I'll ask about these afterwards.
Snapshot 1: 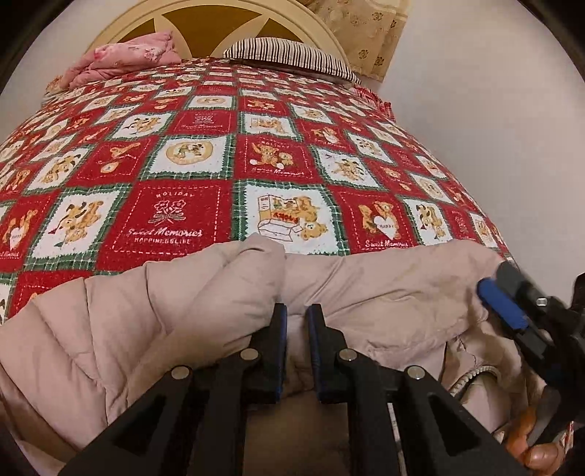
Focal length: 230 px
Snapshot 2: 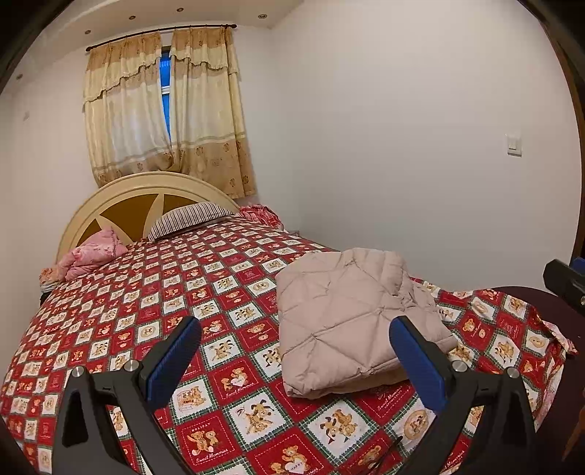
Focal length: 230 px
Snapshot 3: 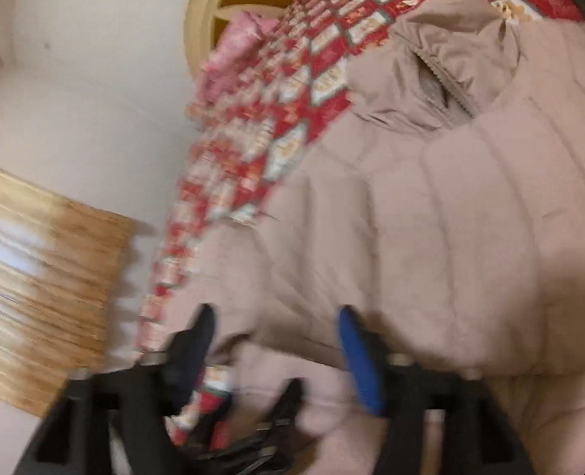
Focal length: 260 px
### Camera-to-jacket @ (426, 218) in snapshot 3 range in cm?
Looks like 13.4 centimeters.

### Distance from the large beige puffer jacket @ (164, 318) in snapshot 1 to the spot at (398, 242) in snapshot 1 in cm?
Roughly 19.6 centimeters in a straight line.

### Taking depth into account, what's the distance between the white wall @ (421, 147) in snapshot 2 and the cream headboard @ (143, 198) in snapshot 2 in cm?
Estimated: 195.7 centimeters.

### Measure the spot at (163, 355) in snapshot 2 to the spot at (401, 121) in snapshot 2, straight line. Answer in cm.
I'd say 140.1 centimeters.

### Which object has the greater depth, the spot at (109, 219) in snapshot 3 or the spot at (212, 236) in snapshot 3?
It's the spot at (109, 219) in snapshot 3.

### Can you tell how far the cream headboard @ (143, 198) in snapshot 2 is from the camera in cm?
Looks like 146.6 centimeters.

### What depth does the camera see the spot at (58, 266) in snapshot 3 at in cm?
Looks like 104.7 centimeters.

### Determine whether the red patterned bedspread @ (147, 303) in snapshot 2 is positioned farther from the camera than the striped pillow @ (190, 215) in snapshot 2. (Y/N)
N

